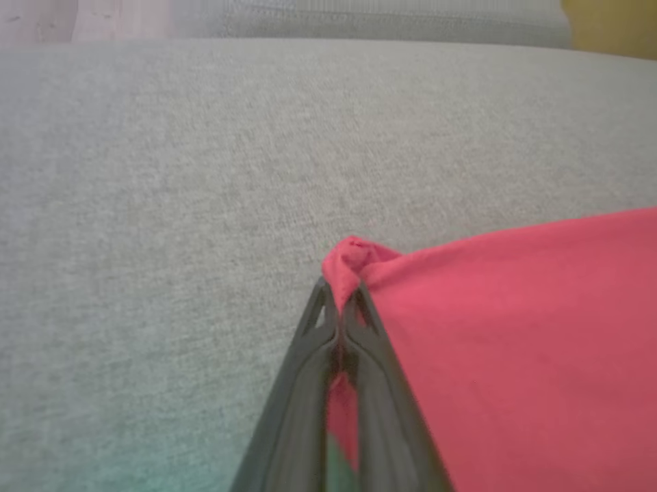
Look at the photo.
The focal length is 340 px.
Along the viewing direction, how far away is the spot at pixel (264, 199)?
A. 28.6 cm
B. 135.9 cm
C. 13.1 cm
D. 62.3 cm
C
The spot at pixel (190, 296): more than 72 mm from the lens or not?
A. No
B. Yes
B
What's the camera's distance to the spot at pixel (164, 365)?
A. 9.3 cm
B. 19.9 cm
A
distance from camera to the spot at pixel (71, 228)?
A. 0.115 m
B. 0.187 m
A
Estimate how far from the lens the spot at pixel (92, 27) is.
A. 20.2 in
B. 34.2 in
B
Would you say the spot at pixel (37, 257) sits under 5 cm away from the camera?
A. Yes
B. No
B
